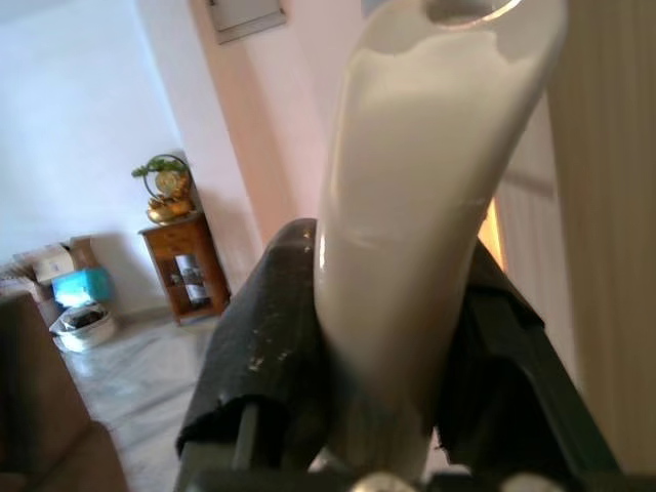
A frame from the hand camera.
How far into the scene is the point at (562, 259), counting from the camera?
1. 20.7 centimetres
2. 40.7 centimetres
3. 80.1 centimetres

3.

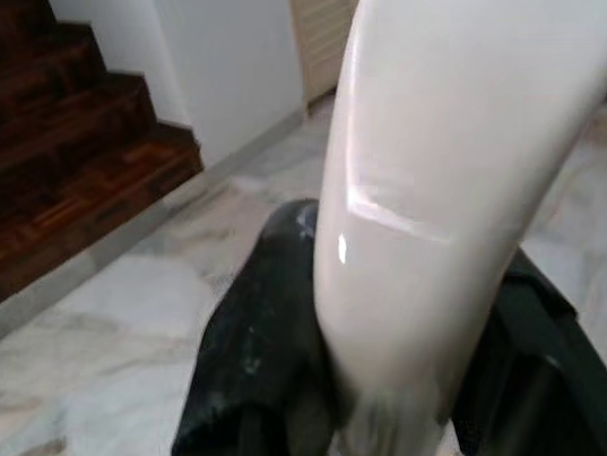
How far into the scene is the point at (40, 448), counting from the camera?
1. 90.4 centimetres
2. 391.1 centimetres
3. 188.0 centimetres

1.

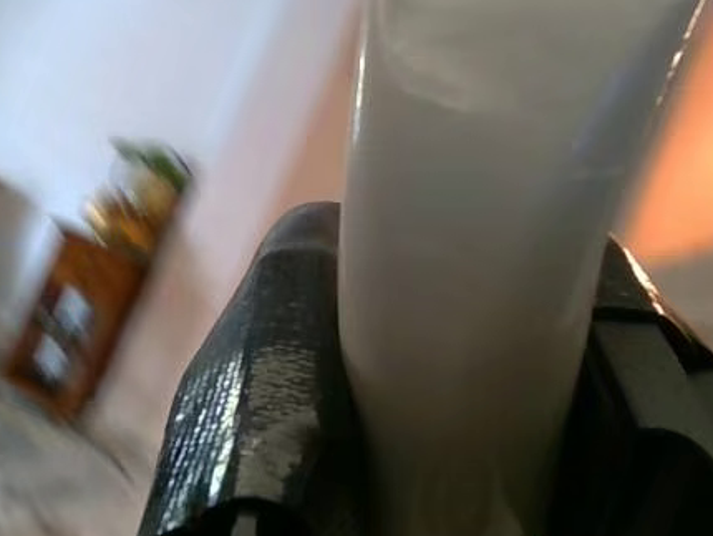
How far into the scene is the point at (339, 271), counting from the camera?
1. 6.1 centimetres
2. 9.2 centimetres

1.

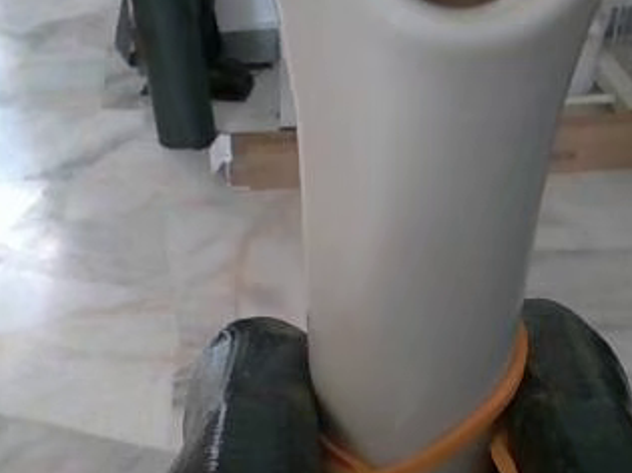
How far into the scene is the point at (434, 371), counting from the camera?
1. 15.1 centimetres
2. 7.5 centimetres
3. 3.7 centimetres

2.

